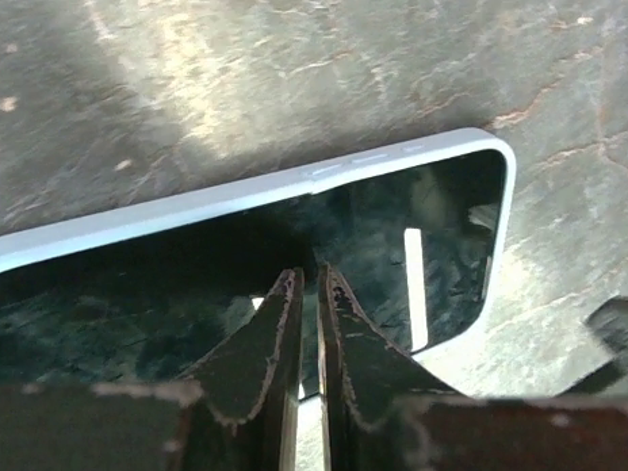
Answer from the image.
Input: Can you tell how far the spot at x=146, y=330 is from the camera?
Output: About 14.1 cm.
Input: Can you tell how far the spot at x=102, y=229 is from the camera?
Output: About 12.6 cm.
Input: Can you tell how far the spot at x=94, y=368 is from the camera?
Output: About 13.9 cm.
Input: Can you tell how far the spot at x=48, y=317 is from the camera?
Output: About 12.7 cm.
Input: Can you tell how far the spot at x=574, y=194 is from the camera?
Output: About 21.7 cm.
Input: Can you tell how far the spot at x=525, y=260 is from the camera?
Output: About 22.2 cm.
